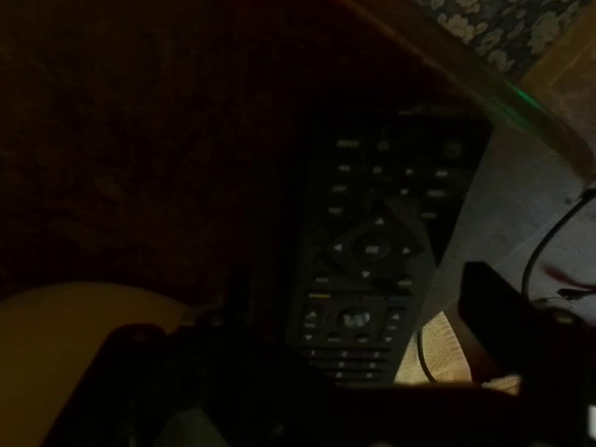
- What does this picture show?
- It shows a dim close-up of a black remote control beside a dark brown surface, with dark gripper parts along the bottom.
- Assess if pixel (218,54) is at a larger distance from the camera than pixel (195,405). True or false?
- true
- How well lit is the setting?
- Dim, mostly in shadow
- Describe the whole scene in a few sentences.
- A black remote control with many buttons lies near the middle of a very dark scene, partly hidden at its lower end by the dark shapes of a gripper. A dark brown surface fills the upper left, and a rounded yellowish shape is at the lower left. On the right there is a greyish area with a thin black cable, and a floral pattern shows in the top right corner.
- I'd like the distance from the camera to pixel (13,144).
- ~15.6 cm
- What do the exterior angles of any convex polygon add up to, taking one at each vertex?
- They always add up to 360 degrees.
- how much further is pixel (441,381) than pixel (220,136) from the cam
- ~26.9 cm
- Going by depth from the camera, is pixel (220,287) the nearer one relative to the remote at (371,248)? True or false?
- false
